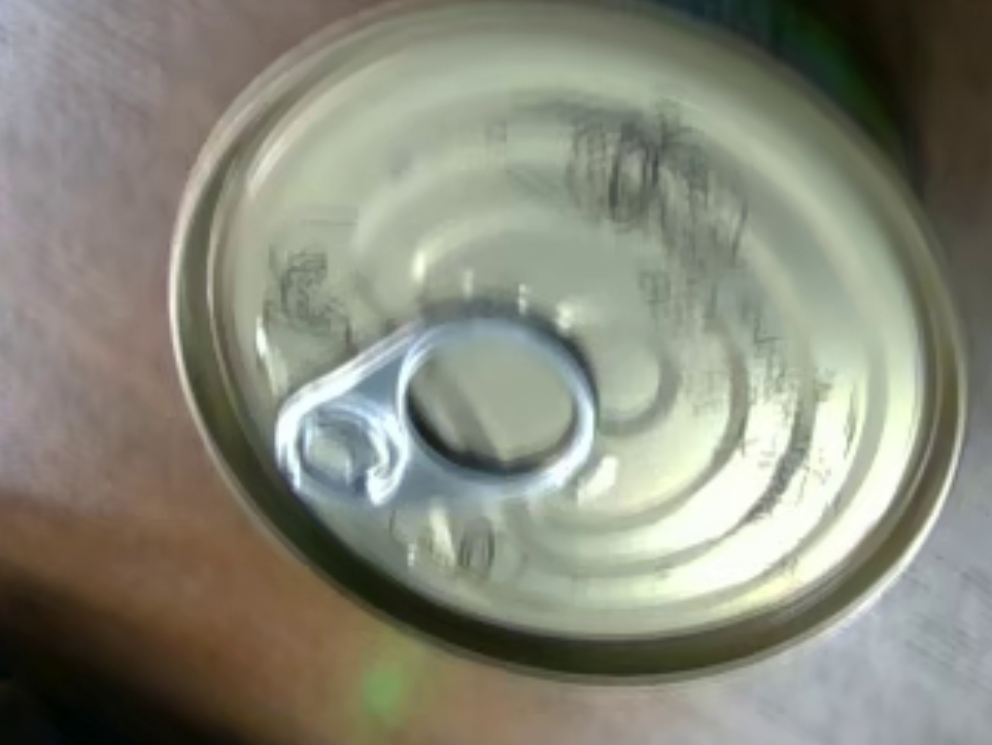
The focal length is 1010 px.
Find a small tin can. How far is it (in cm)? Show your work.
Location: (567, 338)
Edge pixels: (194, 407), (936, 258)
Apparent size = √((936 − 194)² + (407 − 258)²) = 757 px
Physical size ≈ 7.2 cm
Depth = focal length × physical size / apparent size = 1010 × 7.2 / 757 = 9.6 cm
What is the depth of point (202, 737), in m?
0.19
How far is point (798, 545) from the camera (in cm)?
10.0
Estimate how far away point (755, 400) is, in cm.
9.1
